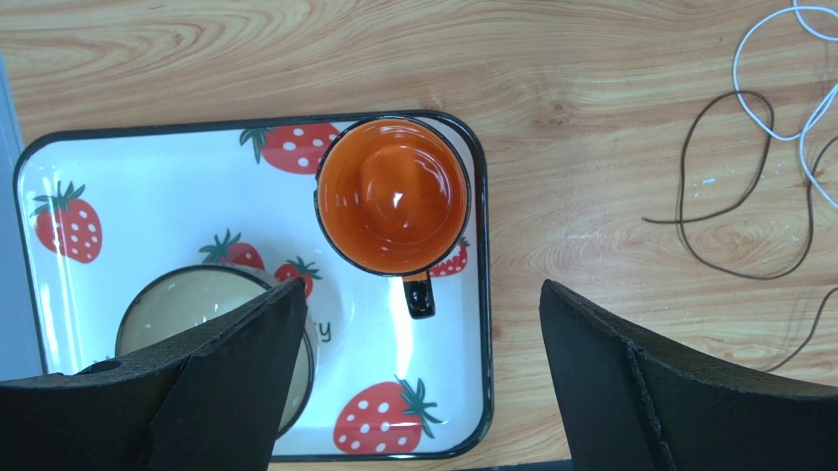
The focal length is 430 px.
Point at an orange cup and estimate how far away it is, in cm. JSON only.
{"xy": [393, 196], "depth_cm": 31.0}
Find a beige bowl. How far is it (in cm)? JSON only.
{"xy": [187, 304], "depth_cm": 28.0}
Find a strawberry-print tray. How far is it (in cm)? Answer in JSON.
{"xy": [148, 186], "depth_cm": 32.7}
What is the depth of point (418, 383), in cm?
33.8
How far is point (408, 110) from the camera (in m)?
0.306
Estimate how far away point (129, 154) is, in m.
0.321
